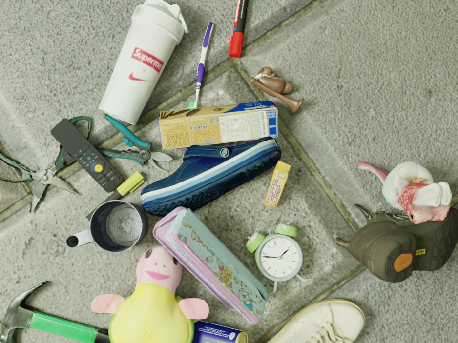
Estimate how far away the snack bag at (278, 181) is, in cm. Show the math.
Edge pixels: (284, 162), (270, 206)
Real size across the line of sight ≈ 8.1 cm
Apparent size = sqrt((284 - 270)^2 + (206 - 162)^2) = 46 px
Focal length ≈ 450 px
Depth = focal length * real size / apparent size = 450 * 8.1 / 46 = 79.2 cm
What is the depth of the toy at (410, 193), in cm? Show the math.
Edge pixels: (360, 161), (444, 219)
Real size across the line of sight ≈ 16.5 cm
Apparent size = sqrt((444 - 360)^2 + (219 - 161)^2) = 102 px
Depth = focal length * real size / apparent size = 450 * 16.5 / 102 = 72.8 cm
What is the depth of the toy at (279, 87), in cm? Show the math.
Edge pixels: (257, 73), (301, 105)
Real size across the line of sight ≈ 9.7 cm
Apparent size = sqrt((301 - 257)^2 + (105 - 73)^2) = 54 px
Depth = focal length * real size / apparent size = 450 * 9.7 / 54 = 80.8 cm
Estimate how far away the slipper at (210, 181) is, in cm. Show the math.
Edge pixels: (144, 208), (273, 137)
Real size across the line of sight ≈ 25.3 cm
Apparent size = sqrt((273 - 144)^2 + (208 - 137)^2) = 147 px
Depth = focal length * real size / apparent size = 450 * 25.3 / 147 = 77.4 cm
